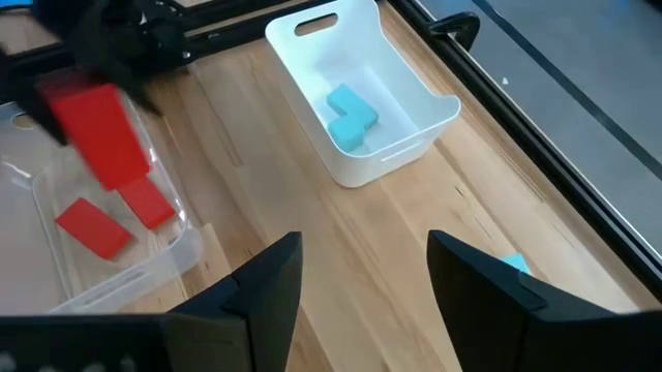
Question: Teleop check — nudging the hand 0.2 metres forward, would it still be short of the small teal block at pixel <345, 102>? True or false?
Answer: true

Question: Along the tool's pointing axis, how far past the tip is the red block at pixel <84, 221>, in meters?
Answer: 0.188

Question: In which direction and by how much should the end effector translate sideways to align with the red block at pixel <84, 221>, in meters?
Answer: left 0.253

